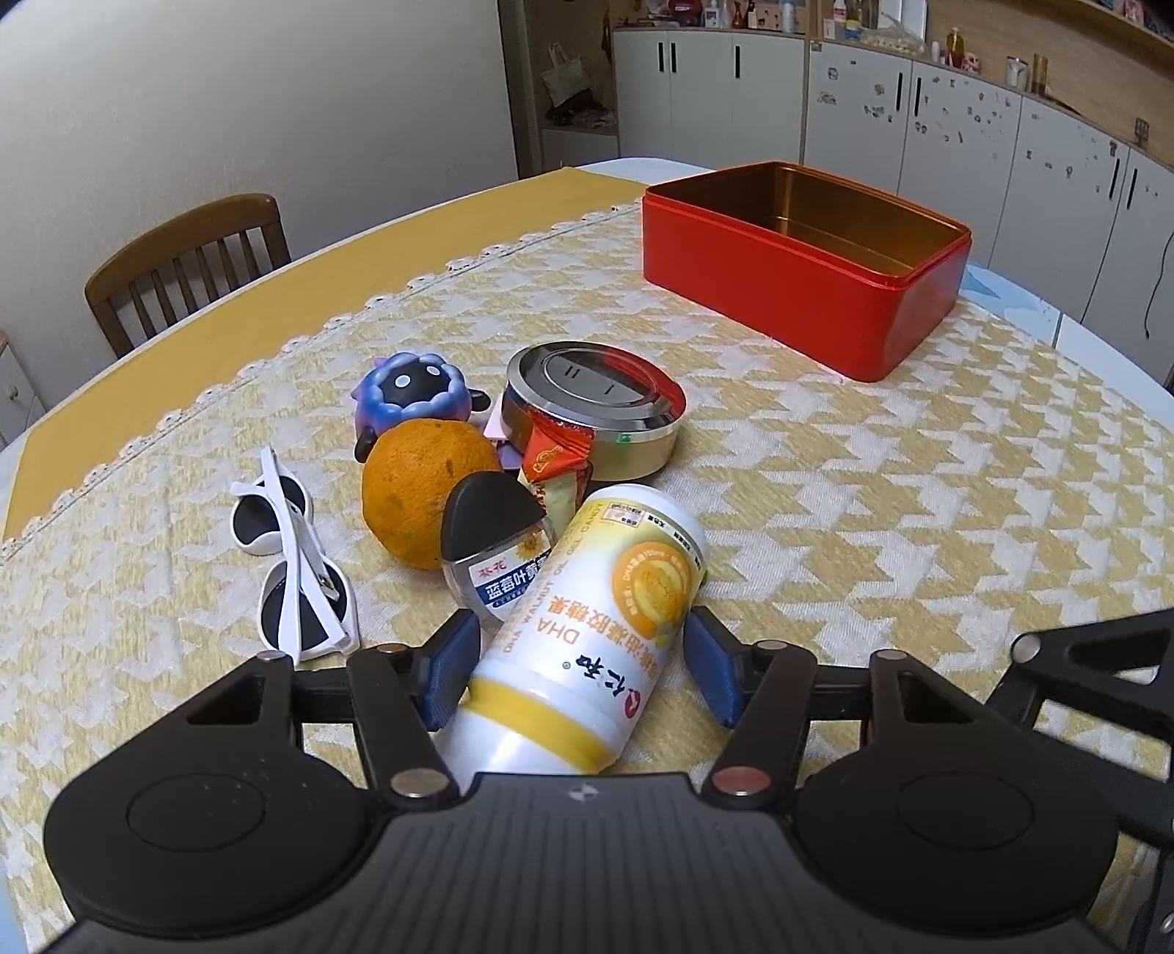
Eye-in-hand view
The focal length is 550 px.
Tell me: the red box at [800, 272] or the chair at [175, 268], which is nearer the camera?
The red box is closer.
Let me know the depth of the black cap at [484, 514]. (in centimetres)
Its depth is about 16.0 centimetres.
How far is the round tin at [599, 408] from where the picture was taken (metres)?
Looks like 0.200 metres.
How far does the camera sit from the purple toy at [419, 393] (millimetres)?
About 208 millimetres.
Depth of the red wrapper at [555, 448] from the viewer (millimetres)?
Estimated at 185 millimetres.
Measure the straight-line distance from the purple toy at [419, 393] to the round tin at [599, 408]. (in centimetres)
The distance is about 7.1 centimetres.
